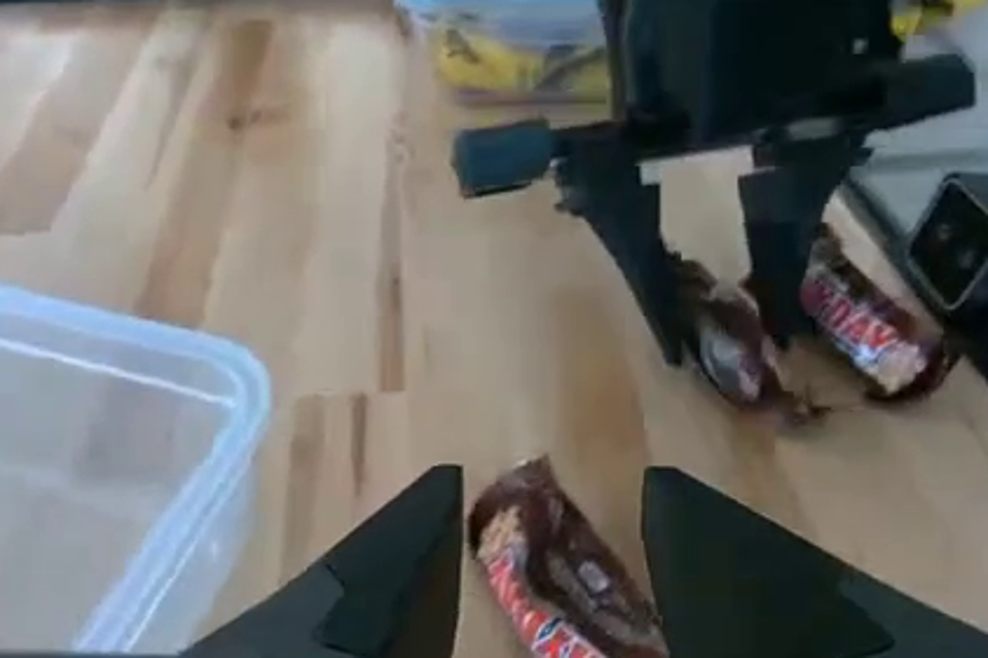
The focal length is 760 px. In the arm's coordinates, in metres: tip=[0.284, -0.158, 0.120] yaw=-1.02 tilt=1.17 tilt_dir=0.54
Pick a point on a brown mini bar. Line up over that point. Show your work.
Brown mini bar: pixel (567, 612)
Going straight down, the gripper lands: below the image
Offset right in the image ≈ 0.014 m
Offset up in the image ≈ 0.040 m
Image right, in the arm's axes = (cos(yaw), sin(yaw)) = (cos(-1.02), sin(-1.02)) = (0.523, -0.852)
Image up, in the arm's axes = (-sin(yaw), cos(yaw)) = (0.852, 0.523)
Move = offset right × image right + offset up × image up = 0.014 × (0.523, -0.852) + 0.040 × (0.852, 0.523) = (0.041, 0.009) m
New position = tip + move = (0.284, -0.158) + (0.041, 0.009) = (0.325, -0.149) m
Distance to move = √(0.041² + 0.009²) = 0.042 m
Lined up before the move (within 0.02 m)? 0.042 ≥ 0.02, so no
